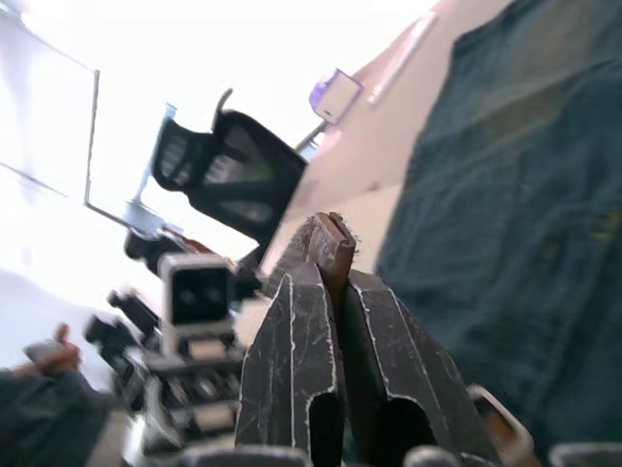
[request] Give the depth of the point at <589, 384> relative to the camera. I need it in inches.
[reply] Approximately 7.4in
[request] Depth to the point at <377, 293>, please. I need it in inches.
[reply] Approximately 3.1in
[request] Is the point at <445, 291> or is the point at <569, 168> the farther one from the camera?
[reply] The point at <445, 291>
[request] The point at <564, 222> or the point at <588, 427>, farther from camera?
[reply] The point at <564, 222>
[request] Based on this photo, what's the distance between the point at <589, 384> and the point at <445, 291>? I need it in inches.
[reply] Approximately 5.0in
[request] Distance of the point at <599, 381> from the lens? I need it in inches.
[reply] Approximately 7.3in
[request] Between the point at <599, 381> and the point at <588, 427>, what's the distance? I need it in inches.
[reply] Approximately 0.8in
